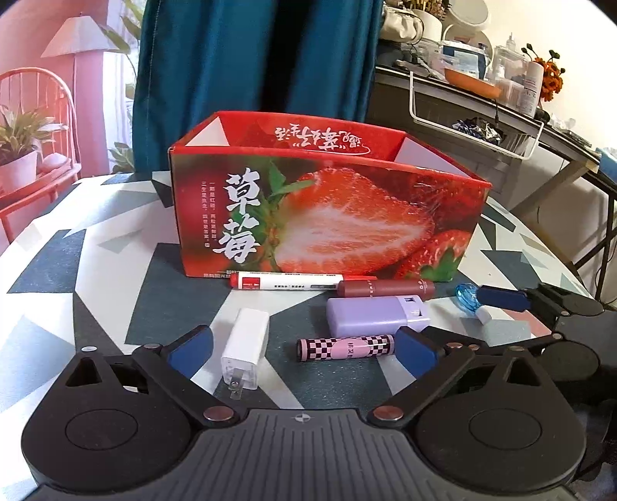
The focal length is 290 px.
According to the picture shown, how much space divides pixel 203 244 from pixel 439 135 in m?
1.097

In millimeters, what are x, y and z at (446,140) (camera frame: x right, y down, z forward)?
(585, -485, 1001)

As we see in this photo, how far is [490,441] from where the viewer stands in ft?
0.140

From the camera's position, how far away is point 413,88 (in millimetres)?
561

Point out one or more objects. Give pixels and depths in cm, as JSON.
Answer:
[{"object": "strawberry box", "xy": [328, 215], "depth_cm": 24.2}, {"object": "white charger", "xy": [244, 353], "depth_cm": 16.9}, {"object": "worktop", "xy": [77, 278], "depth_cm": 23.8}, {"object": "small blue-capped bottle", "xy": [468, 298], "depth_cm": 27.1}]

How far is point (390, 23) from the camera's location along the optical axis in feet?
1.565

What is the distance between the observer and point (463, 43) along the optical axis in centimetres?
71.2

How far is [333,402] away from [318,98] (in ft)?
1.640

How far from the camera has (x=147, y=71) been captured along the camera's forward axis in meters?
0.354

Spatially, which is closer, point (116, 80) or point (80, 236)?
point (80, 236)

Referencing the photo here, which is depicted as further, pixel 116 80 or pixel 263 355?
pixel 116 80

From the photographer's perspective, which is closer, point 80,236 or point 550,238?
point 80,236

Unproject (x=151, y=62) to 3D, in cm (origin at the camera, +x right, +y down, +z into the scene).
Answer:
(-25.1, -32.8, 34.5)

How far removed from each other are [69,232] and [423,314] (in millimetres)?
436

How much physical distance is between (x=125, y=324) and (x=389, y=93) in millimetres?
1144

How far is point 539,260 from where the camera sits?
394 mm

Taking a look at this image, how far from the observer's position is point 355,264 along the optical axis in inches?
10.90

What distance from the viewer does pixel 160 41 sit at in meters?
0.323
